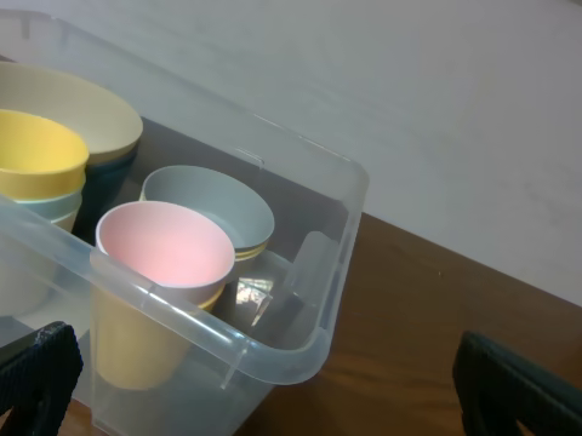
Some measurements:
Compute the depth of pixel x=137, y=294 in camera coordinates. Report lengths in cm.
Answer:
Approx. 13.8 cm
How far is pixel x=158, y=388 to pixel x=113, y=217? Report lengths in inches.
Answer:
Approx. 3.5 in
